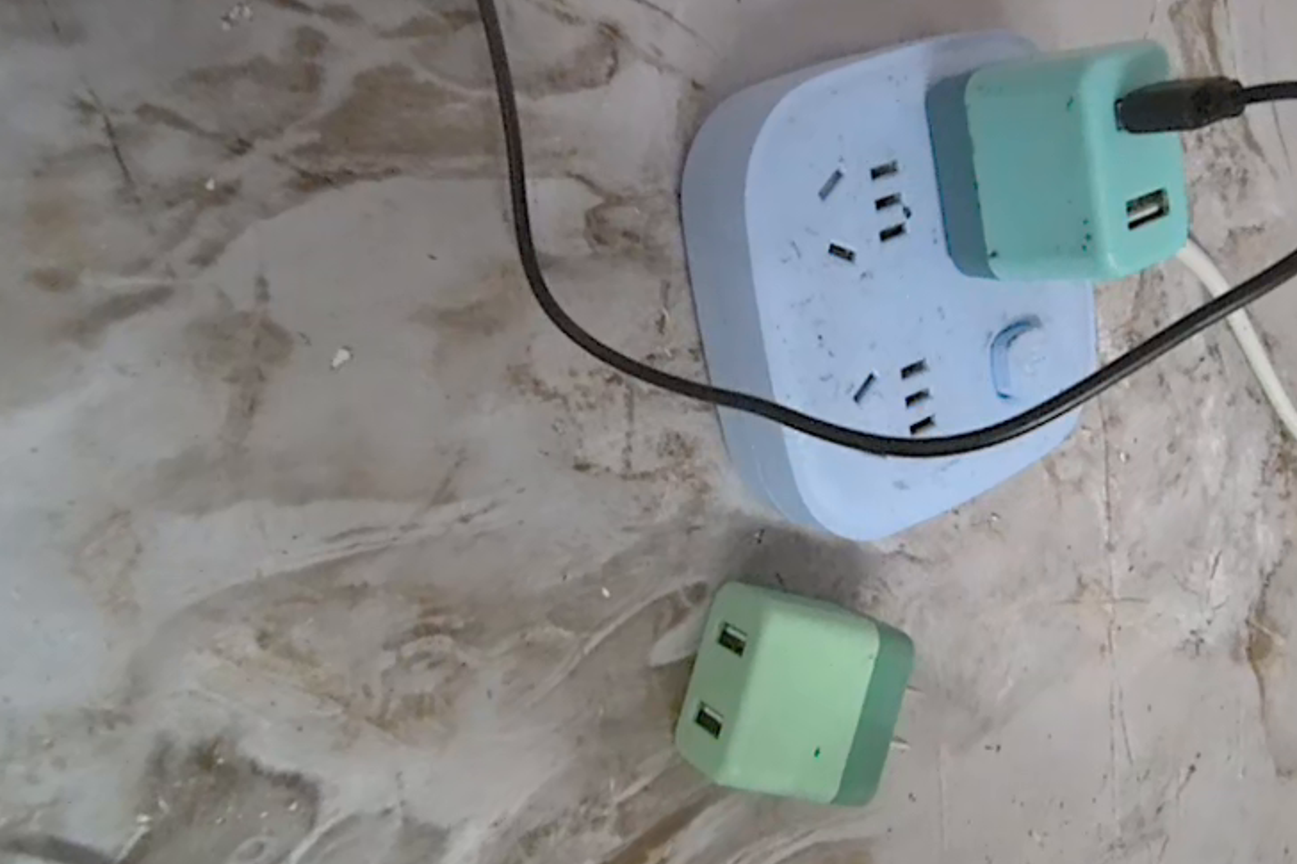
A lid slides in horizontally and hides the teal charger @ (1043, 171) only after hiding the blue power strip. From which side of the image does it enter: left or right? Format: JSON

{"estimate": "left"}

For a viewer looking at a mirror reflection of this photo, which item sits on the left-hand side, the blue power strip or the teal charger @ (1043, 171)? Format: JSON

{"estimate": "the teal charger"}

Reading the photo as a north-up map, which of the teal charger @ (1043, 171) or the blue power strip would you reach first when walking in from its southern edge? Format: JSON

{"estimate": "the blue power strip"}

